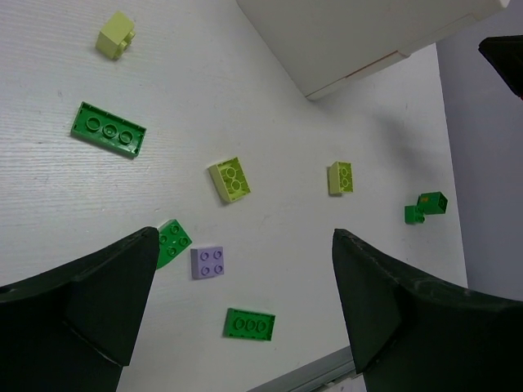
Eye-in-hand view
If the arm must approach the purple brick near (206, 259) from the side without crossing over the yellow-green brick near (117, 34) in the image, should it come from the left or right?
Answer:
right
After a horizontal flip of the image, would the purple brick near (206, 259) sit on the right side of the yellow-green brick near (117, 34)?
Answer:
no
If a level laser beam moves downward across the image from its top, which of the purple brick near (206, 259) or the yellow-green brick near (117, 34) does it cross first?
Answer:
the yellow-green brick
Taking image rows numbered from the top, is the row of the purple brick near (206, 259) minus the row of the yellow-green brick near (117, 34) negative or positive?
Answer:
positive
